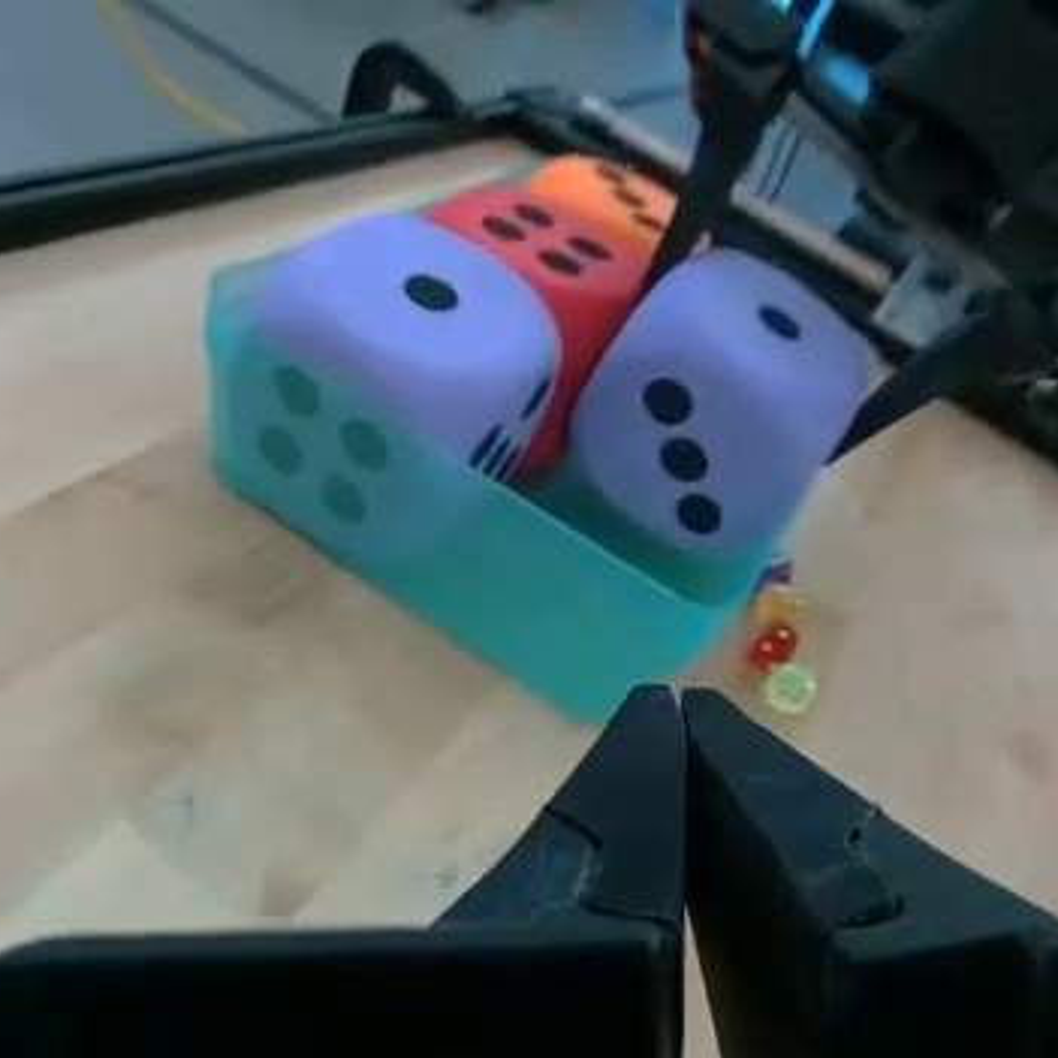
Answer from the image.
From the image, the width of the purple die at pixel 715,408 is estimated at 7 cm.
The straight-line distance between the translucent green tray at pixel 550,586 and the red die at pixel 562,251 is 14 cm.
Comparing how far the translucent green tray and the red die at pixel 562,251 are from the camera, the nearer is the translucent green tray.
